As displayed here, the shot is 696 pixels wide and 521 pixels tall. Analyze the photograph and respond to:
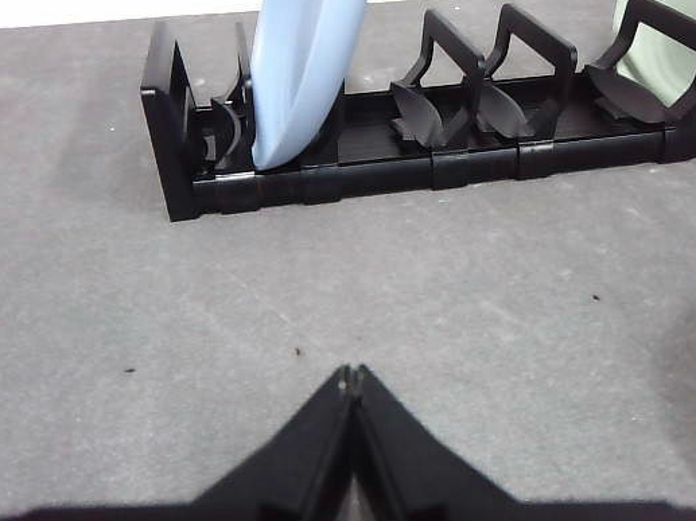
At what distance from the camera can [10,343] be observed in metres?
0.280

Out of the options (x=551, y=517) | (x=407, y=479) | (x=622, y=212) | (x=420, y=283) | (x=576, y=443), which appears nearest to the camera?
(x=551, y=517)

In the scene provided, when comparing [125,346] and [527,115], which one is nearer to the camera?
[125,346]

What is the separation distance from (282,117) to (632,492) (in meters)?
0.259

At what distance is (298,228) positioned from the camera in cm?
34.9

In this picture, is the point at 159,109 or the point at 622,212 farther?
the point at 622,212

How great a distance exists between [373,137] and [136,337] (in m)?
0.222

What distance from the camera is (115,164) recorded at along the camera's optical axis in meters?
0.408

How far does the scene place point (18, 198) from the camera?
0.377m

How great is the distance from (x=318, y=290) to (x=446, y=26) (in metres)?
0.209

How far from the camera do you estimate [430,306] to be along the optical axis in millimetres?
296

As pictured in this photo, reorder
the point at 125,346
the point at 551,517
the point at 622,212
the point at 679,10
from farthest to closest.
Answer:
the point at 679,10 > the point at 622,212 > the point at 125,346 > the point at 551,517

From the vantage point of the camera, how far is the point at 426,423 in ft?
0.796

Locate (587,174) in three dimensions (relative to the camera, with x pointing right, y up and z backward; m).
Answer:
(0.153, 0.055, -0.390)

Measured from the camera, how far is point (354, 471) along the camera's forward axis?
11.9cm

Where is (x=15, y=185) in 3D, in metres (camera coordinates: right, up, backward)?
(-0.209, 0.048, -0.389)

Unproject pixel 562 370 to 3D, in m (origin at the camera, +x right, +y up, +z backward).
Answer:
(0.092, -0.048, -0.263)

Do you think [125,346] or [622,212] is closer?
[125,346]

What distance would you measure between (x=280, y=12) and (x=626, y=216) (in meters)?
0.261

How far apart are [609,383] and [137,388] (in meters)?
0.199

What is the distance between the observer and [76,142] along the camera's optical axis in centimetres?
43.5

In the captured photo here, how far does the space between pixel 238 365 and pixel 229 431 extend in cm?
3.4

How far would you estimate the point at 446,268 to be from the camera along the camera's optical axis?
31.9cm
